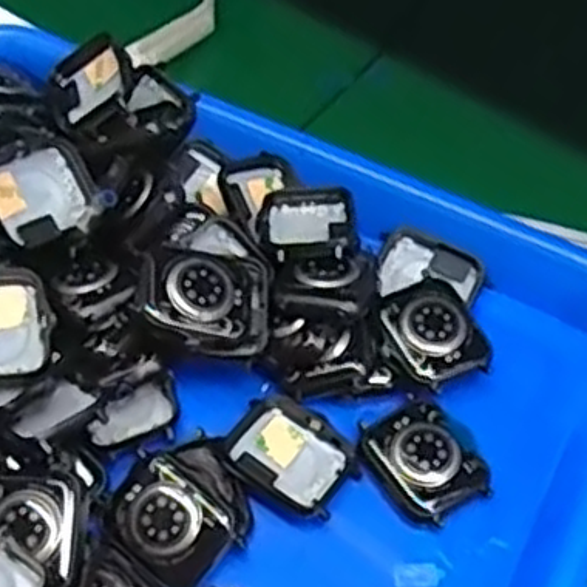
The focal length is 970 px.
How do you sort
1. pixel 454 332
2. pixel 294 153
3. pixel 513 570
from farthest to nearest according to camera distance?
pixel 294 153 → pixel 454 332 → pixel 513 570

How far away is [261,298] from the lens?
1.220ft

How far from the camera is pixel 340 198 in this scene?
40.1cm

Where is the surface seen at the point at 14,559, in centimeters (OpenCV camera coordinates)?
(-8.9, 8.5, 30.3)

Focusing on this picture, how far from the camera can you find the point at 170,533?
1.062 feet

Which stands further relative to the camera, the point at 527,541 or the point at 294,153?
the point at 294,153

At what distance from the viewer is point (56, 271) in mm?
362

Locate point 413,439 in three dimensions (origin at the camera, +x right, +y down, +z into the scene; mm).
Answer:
(44, 53, 351)

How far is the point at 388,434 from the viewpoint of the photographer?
35.4 centimetres

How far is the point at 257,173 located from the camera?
40.9cm

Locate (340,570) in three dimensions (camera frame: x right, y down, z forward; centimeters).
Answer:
(1.7, 9.8, 33.7)

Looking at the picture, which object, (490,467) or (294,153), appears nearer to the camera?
(490,467)

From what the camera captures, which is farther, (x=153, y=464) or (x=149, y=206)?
(x=149, y=206)

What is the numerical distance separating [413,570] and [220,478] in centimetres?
7.6

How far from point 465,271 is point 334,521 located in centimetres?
11.9

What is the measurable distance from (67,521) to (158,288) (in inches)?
3.53

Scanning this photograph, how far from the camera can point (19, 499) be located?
12.38 inches

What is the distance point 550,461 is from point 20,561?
0.194 m

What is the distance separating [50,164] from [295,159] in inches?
3.94

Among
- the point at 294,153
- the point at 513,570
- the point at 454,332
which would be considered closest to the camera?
the point at 513,570

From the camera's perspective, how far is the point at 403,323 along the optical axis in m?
0.370

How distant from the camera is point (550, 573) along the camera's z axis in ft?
1.029

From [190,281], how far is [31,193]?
0.075m
